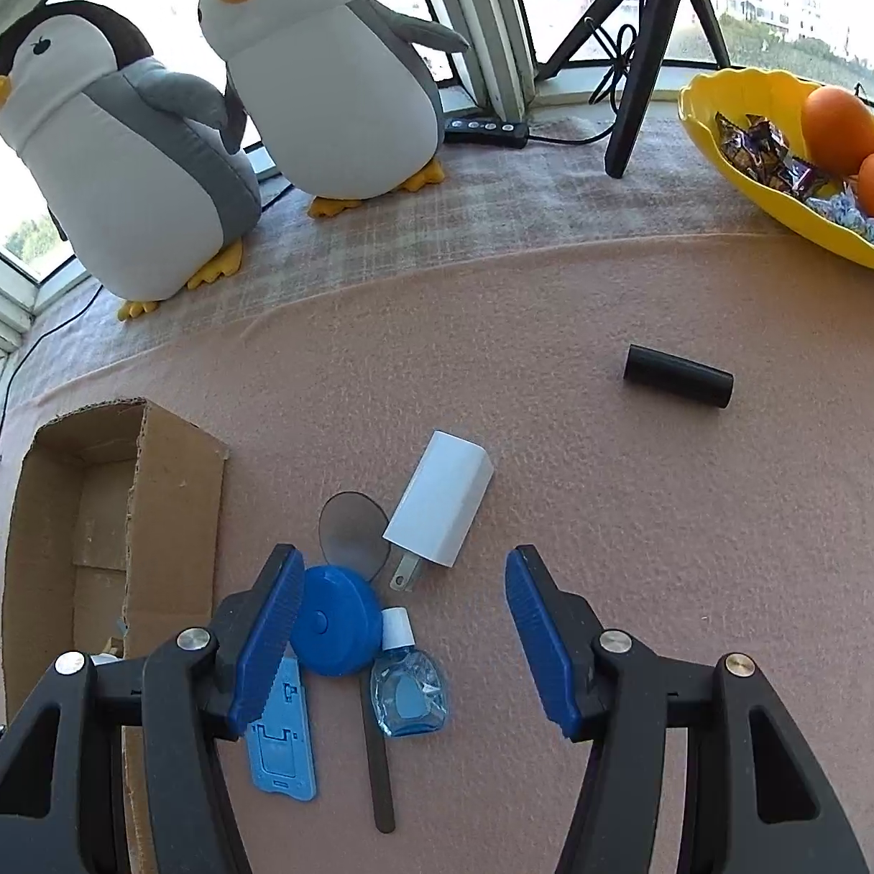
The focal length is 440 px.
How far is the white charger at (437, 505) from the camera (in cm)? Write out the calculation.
True size ≈ 6.3 cm
Opposite edges: (401, 590), (465, 440)
Size in pixels = sqrt((465 - 401)^2 + (590 - 440)^2) = 163 px
Distance = focal length * true size / size in pixels = 440 * 6.3 / 163 = 17.0 cm
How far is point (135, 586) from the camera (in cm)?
15.9
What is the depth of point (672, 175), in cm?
21.5
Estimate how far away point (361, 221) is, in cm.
28.5
